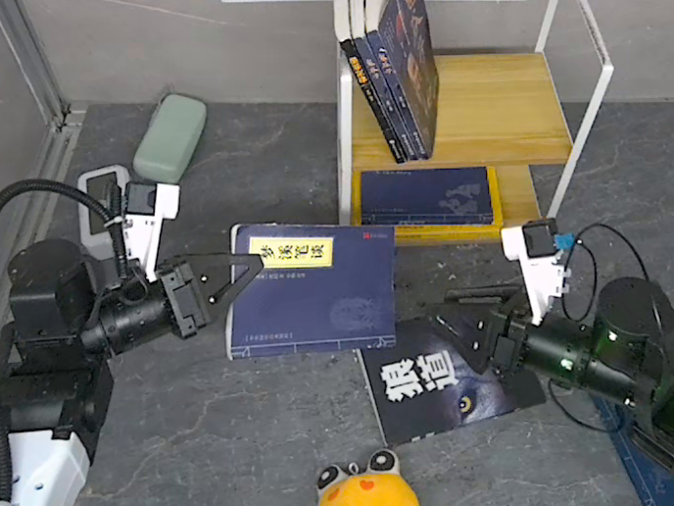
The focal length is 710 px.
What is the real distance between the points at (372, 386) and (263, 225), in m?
0.307
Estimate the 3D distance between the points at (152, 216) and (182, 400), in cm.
35.8
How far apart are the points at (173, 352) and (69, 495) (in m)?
0.427
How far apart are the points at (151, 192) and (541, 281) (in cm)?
36.7
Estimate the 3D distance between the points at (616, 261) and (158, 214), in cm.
68.1
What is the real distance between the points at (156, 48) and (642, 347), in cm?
85.8
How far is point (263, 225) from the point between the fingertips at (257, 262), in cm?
3.7
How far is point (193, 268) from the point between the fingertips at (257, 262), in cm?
7.2
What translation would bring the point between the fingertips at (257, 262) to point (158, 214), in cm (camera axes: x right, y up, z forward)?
-8.3, 5.1, -5.3
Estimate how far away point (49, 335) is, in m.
0.568
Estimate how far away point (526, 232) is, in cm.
65.5
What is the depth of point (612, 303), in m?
0.583
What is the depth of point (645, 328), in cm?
55.9
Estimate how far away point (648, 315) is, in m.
0.568
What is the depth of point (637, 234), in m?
1.069
